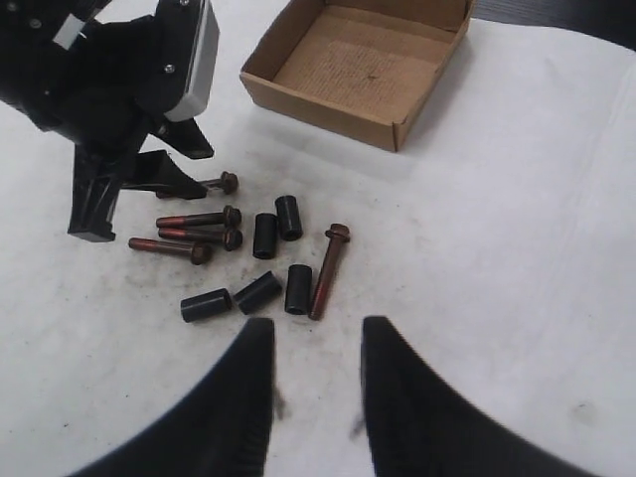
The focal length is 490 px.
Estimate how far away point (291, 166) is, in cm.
42.6
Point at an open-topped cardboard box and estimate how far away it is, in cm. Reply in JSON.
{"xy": [318, 109], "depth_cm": 41.0}
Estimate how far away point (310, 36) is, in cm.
49.2
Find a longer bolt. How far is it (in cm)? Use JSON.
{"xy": [328, 269], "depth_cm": 36.5}
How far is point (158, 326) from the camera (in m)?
0.38
